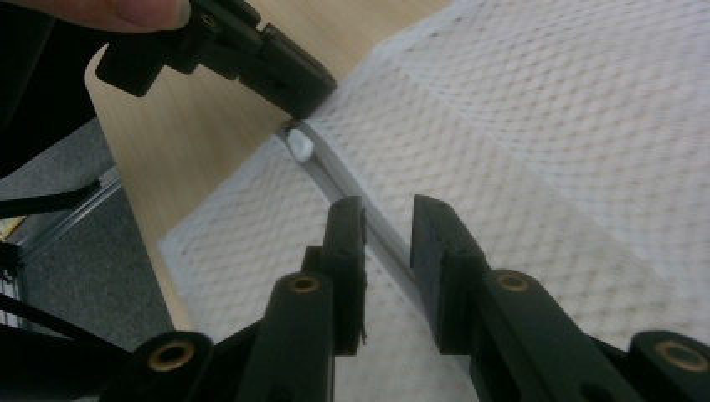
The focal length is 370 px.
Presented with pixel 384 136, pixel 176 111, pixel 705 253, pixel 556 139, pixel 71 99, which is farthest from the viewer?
pixel 71 99

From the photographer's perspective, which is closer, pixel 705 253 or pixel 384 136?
pixel 705 253

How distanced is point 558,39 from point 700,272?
11.0cm

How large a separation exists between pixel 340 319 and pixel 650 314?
112mm

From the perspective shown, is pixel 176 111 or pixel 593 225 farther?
pixel 176 111

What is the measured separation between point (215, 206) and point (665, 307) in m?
0.185

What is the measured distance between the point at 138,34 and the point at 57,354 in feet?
0.906

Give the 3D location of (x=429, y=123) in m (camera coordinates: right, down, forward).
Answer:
(0.035, -0.036, 0.170)

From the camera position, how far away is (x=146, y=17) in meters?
0.106

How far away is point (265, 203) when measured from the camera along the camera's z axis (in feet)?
0.568

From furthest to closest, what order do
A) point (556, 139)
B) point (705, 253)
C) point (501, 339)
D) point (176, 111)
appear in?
point (176, 111) > point (556, 139) > point (705, 253) > point (501, 339)

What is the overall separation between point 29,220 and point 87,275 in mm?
294

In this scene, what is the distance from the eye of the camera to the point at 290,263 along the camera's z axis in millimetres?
157

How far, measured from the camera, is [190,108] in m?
0.221

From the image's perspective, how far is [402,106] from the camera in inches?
6.97

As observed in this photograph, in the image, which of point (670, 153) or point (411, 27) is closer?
point (670, 153)

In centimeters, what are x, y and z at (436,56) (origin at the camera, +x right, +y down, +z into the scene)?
(4.1, -7.3, 18.2)

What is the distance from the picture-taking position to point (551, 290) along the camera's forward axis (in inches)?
5.14

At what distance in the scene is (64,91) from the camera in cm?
86.3

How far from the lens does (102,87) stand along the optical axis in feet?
0.834

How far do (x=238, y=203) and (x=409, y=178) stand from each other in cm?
8.2

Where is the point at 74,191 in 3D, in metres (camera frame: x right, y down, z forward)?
(-0.781, -0.025, 1.008)

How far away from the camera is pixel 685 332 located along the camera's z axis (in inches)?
4.55
